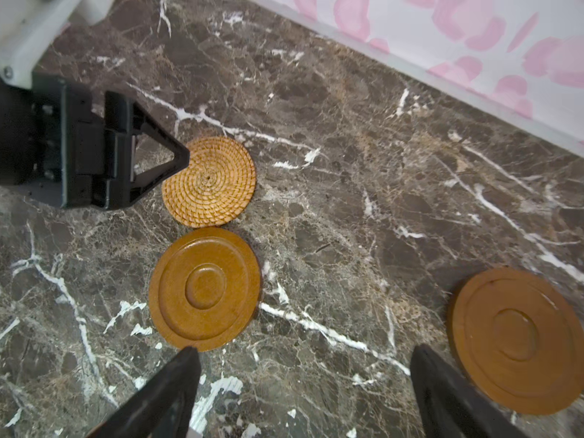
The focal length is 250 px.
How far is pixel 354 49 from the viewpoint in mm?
326

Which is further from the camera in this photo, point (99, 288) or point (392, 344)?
point (99, 288)

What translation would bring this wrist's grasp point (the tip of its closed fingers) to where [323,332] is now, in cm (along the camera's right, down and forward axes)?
(2.6, 4.9, 13.5)

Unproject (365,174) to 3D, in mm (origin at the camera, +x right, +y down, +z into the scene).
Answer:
(83, -47, 272)

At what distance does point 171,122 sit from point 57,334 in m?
0.243

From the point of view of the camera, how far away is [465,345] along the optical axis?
0.207m

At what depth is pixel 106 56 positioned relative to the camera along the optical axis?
361 mm

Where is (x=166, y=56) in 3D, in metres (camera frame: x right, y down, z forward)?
(-0.174, -0.212, 0.351)

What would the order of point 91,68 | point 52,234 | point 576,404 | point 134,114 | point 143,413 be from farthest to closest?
1. point 91,68
2. point 52,234
3. point 576,404
4. point 134,114
5. point 143,413

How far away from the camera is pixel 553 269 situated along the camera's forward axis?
22.6cm

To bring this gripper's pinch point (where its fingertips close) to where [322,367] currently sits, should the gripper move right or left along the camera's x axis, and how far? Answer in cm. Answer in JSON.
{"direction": "right", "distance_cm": 2.4}

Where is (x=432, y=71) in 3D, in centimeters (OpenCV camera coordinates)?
(18.0, -17.6, 30.7)

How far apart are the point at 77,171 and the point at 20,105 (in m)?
0.039

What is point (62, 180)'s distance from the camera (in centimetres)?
14.0

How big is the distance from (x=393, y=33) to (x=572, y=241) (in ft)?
0.981

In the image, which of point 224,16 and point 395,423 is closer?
point 395,423

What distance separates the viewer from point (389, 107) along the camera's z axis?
29.4 centimetres

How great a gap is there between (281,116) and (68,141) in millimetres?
214

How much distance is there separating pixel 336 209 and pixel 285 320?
0.382 feet

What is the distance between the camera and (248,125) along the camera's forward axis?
1.002 feet

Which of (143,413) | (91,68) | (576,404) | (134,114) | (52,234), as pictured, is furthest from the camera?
(91,68)

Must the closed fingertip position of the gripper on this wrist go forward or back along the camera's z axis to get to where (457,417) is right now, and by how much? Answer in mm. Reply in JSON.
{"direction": "back", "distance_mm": 30}

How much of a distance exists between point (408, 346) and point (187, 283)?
0.216m

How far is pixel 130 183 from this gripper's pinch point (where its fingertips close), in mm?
148

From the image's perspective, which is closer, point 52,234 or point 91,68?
point 52,234

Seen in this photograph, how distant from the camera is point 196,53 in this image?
13.71 inches

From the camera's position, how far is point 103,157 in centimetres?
15.4
